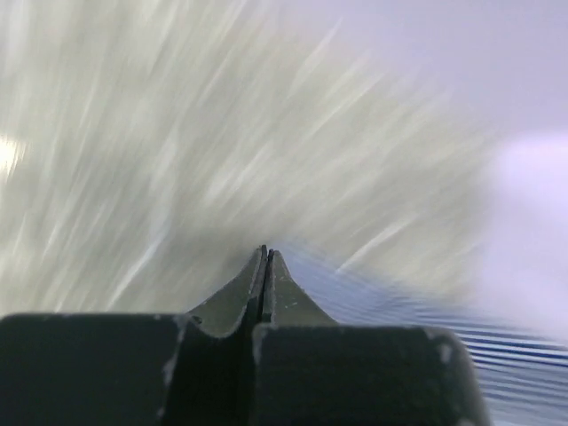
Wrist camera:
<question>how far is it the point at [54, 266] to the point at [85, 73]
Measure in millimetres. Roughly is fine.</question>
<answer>153</answer>
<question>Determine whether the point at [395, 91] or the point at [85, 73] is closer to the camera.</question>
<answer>point at [85, 73]</answer>
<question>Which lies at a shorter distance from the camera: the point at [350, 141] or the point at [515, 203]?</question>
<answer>point at [350, 141]</answer>
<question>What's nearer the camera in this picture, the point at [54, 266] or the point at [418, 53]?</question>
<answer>point at [54, 266]</answer>
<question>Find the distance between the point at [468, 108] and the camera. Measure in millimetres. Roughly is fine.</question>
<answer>588</answer>
